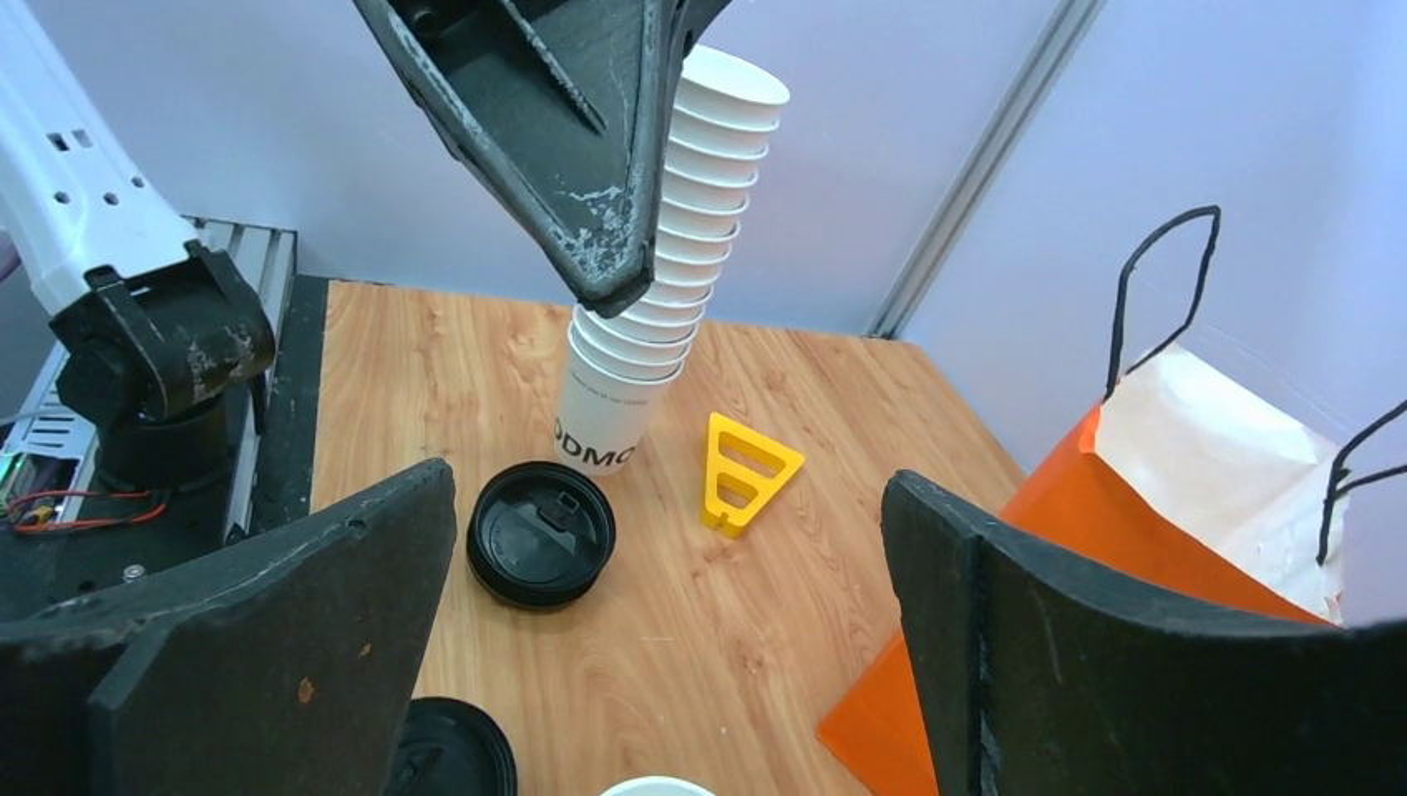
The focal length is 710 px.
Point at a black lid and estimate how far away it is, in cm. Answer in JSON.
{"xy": [540, 546], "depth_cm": 45.3}
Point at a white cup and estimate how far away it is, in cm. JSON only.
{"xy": [608, 405], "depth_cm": 51.6}
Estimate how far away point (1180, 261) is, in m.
0.664
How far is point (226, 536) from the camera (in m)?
0.418
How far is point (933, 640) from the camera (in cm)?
11.7
